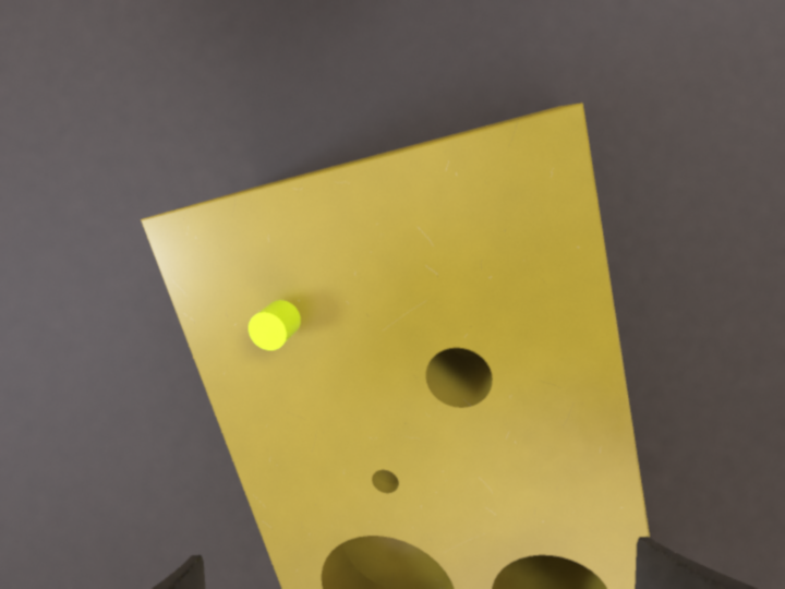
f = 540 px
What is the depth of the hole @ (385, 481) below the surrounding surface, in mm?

5

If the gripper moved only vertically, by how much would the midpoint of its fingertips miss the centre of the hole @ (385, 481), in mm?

21

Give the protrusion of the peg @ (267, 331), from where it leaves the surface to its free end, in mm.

11

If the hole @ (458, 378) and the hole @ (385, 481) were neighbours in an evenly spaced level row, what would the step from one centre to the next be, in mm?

46

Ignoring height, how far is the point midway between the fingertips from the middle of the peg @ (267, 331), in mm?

70

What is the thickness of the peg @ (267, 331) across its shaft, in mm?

12

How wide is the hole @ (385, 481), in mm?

9

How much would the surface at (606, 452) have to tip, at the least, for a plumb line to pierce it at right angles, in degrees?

0

